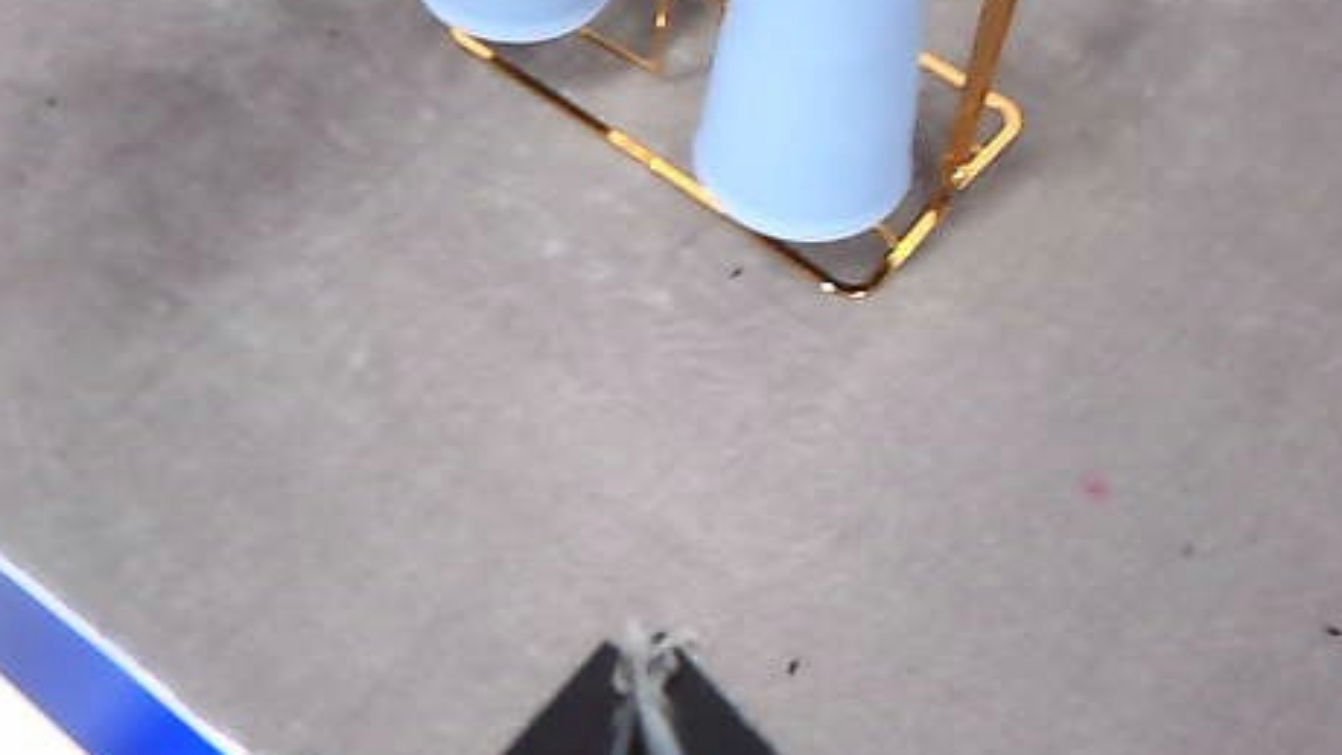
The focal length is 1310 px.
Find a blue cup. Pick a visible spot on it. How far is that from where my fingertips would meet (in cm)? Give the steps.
Where the fingertips would meet: at (649, 672), depth ≈ 13.4 cm
Blue cup: at (812, 94), depth ≈ 42.7 cm
Ahead = object depth - fingertip depth = 42.7 - 13.4 = 29.3 cm
Right of the fingertips ≈ 5.3 cm
Down from the fingertips ≈ -13.1 cm
Straight-line distance = sqrt(ahead^2 + right^2 + down^2) = sqrt(29.3^2 + 5.3^2 + (-13.1)^2) = 32.5 cm
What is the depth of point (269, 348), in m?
0.495
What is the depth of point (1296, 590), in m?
0.457
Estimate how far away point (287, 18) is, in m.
0.580
